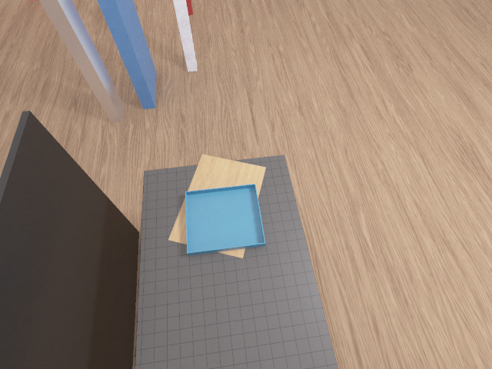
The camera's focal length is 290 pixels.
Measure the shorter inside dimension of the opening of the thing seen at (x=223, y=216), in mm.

227 mm

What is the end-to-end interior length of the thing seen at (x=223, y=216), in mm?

255 mm

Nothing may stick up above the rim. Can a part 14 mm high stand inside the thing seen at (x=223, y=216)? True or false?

True

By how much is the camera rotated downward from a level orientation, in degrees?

60 degrees

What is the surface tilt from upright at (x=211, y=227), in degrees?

90 degrees

